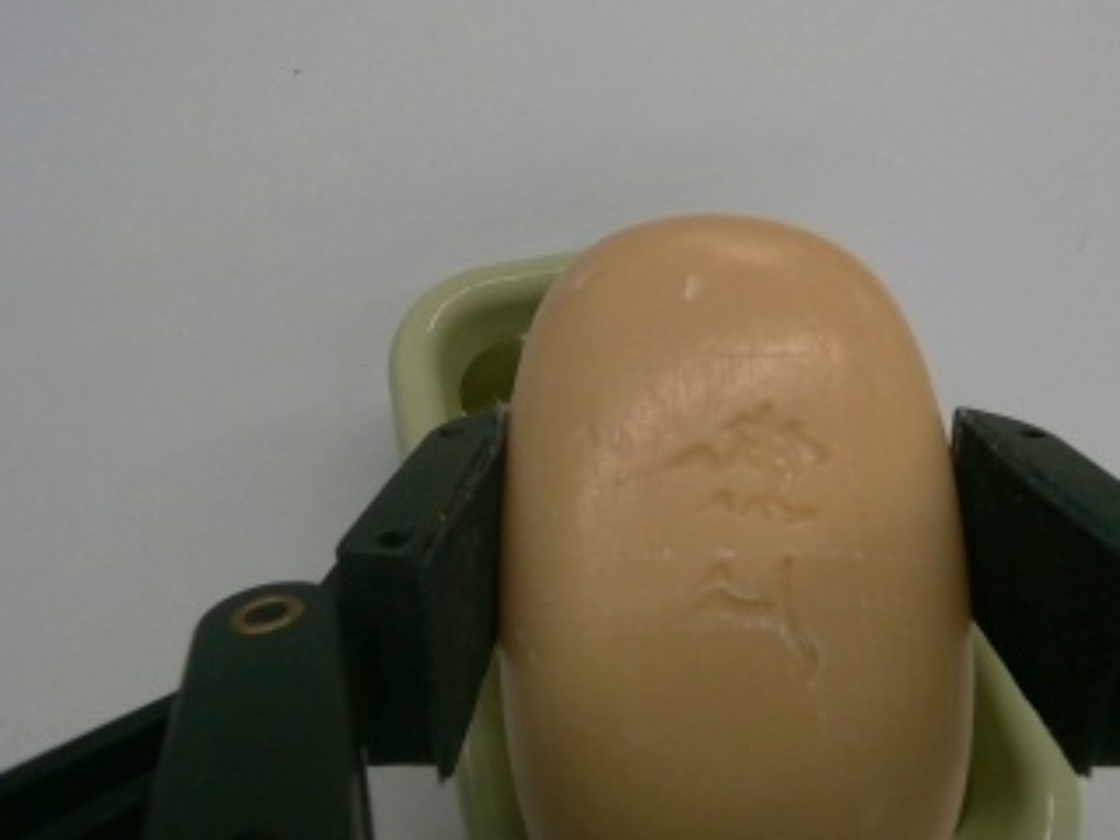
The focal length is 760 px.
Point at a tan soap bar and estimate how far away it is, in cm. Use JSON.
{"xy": [736, 614], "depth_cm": 7.6}
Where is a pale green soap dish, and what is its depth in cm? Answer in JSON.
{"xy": [453, 365], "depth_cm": 13.6}
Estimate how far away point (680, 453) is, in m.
0.08
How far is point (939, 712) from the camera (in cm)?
7.9
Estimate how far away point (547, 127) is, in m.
0.20
